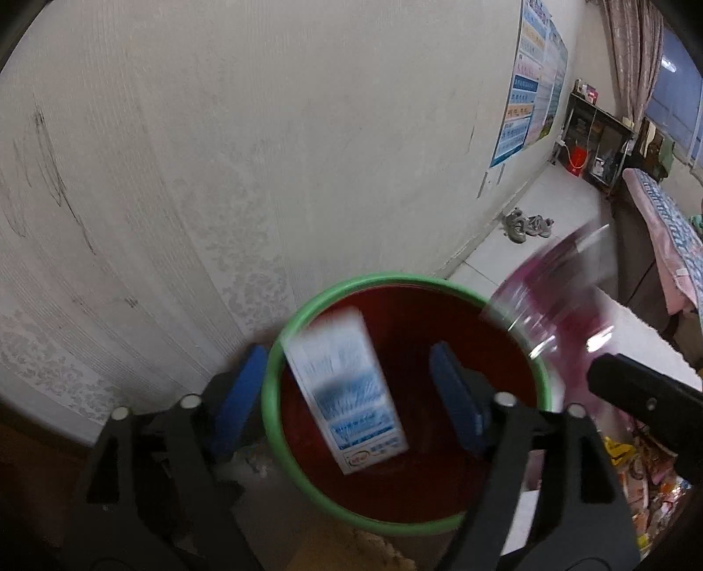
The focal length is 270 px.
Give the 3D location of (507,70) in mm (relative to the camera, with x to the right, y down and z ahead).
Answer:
(358, -468, 398)

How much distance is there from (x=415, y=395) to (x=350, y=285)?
0.677 feet

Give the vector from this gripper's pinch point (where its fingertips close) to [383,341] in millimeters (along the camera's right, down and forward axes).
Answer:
(43, 49, 210)

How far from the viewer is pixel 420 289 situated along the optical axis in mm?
273

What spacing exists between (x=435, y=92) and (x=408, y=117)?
70mm

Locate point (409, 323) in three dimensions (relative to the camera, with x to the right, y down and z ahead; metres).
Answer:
(0.071, 0.057, 0.315)

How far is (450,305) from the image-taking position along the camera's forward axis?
0.27 metres

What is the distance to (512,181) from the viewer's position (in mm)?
950

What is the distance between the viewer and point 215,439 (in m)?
0.06

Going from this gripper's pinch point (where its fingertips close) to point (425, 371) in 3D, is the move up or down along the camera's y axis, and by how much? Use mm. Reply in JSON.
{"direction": "down", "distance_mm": 95}

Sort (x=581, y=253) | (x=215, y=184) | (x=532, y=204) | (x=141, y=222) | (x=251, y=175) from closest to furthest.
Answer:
(x=581, y=253), (x=141, y=222), (x=215, y=184), (x=251, y=175), (x=532, y=204)

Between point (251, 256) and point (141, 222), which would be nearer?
point (141, 222)

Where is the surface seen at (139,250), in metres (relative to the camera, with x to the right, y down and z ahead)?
(-0.171, -0.021, 0.170)

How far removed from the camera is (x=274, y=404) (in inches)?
6.98

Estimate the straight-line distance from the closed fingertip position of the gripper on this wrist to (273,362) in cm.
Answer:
9.7

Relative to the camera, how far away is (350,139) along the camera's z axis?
0.27 m

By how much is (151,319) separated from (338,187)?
0.25 m

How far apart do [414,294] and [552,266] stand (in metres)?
0.17

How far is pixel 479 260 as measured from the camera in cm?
95.0

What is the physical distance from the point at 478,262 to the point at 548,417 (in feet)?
3.23

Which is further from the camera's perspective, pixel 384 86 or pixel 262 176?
pixel 384 86

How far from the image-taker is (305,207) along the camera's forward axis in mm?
281

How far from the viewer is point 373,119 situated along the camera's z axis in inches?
10.50

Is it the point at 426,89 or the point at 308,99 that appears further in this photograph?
the point at 426,89

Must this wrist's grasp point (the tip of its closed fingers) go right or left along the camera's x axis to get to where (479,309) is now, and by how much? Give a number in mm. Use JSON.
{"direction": "right", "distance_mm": 132}

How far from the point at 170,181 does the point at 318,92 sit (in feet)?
0.49

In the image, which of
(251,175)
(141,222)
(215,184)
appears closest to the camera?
(141,222)
